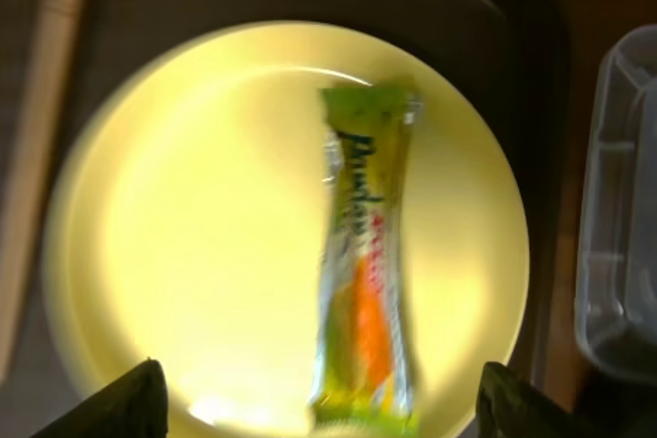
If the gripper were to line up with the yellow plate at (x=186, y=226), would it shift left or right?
left
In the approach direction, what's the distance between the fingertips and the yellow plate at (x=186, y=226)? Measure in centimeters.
11.4 centimeters
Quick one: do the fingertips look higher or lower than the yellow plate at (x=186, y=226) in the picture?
lower
